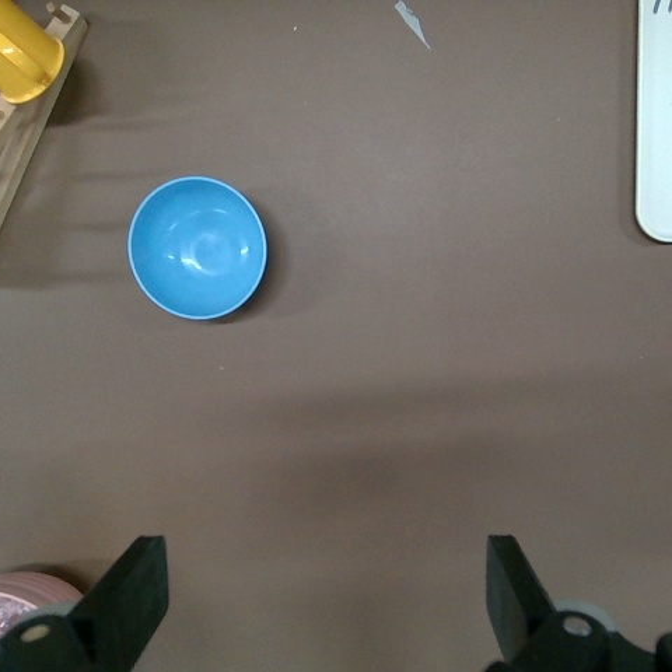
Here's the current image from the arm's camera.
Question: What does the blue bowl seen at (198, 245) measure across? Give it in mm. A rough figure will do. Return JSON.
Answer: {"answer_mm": 129}

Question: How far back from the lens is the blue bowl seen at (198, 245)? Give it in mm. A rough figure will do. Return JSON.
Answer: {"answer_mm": 552}

